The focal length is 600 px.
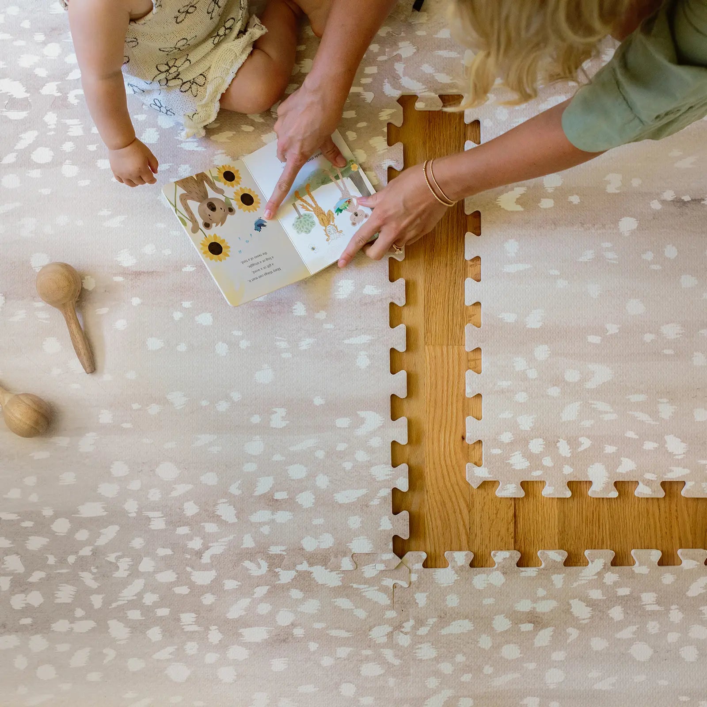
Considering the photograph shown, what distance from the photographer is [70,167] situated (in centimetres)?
95

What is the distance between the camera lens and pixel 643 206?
3.13ft

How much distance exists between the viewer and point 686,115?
23.5 inches

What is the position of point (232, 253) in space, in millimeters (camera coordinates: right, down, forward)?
(-187, -154, 926)

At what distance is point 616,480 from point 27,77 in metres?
1.13

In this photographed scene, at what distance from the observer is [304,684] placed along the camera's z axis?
921 millimetres

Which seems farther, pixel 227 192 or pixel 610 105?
pixel 227 192

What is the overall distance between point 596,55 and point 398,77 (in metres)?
0.41

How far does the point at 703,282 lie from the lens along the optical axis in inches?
37.2

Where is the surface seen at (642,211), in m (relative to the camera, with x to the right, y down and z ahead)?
(0.46, -0.23, 0.95)

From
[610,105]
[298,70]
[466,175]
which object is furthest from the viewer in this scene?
[298,70]

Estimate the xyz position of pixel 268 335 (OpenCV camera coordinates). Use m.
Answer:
(-0.13, -0.03, 0.94)

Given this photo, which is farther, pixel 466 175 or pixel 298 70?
pixel 298 70

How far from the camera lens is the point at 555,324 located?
3.09 feet

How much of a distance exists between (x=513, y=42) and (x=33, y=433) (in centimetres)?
83

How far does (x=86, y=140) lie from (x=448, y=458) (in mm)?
762

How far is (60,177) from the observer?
3.11 feet

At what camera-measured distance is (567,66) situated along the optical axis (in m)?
0.61

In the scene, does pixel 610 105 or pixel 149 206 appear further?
pixel 149 206

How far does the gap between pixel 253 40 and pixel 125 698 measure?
1.02 meters

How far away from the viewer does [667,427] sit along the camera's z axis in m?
0.94

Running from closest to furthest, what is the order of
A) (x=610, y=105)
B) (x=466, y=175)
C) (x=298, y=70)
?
(x=610, y=105) < (x=466, y=175) < (x=298, y=70)

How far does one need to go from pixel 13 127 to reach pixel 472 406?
85 cm
